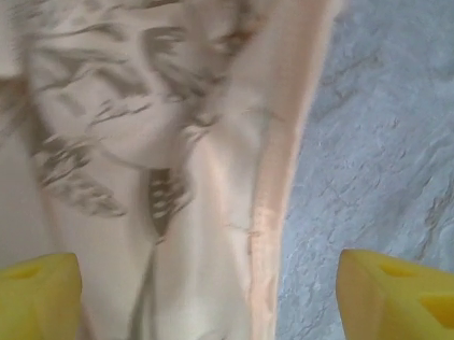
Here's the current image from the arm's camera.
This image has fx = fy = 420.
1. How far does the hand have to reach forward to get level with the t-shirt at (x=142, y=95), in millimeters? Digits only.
67
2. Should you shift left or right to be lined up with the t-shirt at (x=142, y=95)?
left
